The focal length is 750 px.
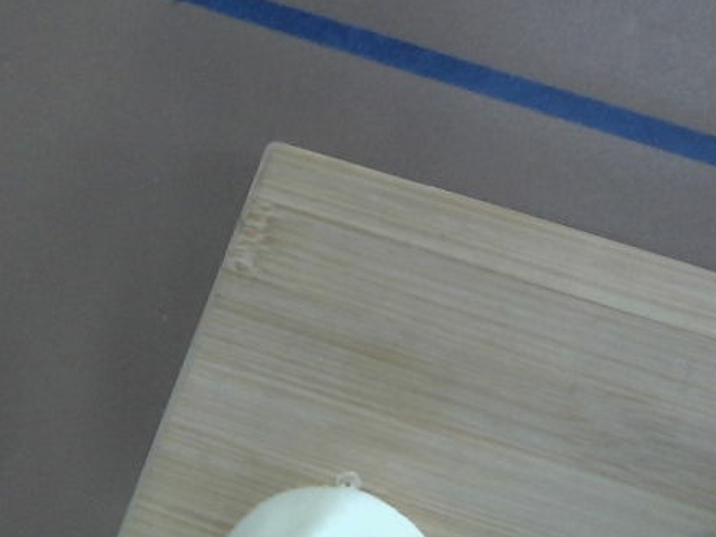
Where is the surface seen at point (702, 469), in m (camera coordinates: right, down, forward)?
(0.095, 0.055, 0.202)

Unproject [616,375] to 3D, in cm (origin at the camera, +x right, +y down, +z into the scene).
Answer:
(7.3, 3.0, 20.9)

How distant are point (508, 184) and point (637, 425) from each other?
82 millimetres

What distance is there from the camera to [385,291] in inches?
8.57

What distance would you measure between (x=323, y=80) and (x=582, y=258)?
101mm

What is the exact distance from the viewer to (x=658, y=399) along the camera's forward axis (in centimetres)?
20.7

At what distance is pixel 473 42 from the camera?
0.805ft

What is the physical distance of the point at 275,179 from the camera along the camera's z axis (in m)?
0.227

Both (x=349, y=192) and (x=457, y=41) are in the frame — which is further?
(x=457, y=41)

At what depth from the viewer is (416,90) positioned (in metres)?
0.244

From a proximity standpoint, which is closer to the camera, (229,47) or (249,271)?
(249,271)

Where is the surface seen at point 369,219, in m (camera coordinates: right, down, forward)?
(0.003, -0.014, 0.222)

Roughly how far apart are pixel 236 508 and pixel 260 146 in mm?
110

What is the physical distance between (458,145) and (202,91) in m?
0.085

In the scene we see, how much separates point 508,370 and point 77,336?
0.130 metres

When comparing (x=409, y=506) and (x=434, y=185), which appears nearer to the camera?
(x=409, y=506)

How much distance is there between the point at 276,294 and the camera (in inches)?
8.63

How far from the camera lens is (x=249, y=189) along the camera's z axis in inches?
9.43

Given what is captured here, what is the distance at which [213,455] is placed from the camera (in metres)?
0.211

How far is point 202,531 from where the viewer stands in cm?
20.8

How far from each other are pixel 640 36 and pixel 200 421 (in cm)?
18.5
